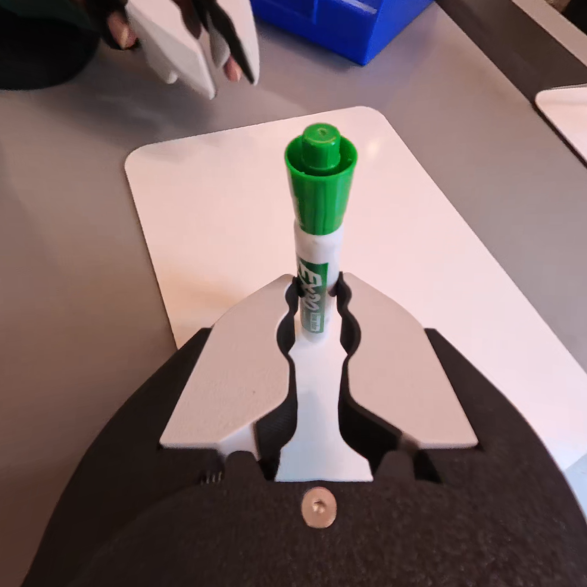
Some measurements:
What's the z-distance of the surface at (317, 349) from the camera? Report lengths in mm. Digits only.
182
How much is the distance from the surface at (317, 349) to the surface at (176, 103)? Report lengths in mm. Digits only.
250
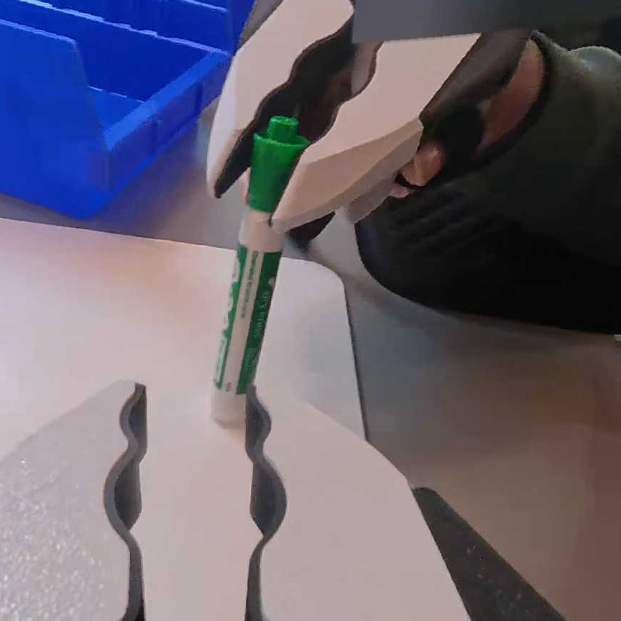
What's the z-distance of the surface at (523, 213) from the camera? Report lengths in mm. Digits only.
363
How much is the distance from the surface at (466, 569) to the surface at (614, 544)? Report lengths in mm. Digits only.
221
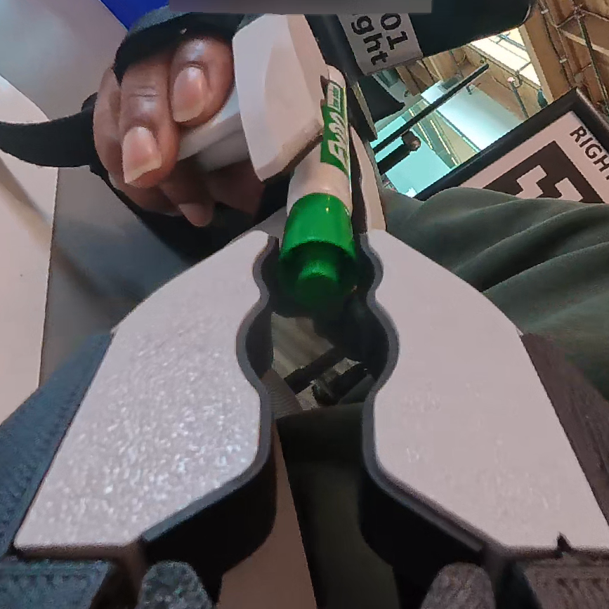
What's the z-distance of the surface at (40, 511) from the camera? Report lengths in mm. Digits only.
69
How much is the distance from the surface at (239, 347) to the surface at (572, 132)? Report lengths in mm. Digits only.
844
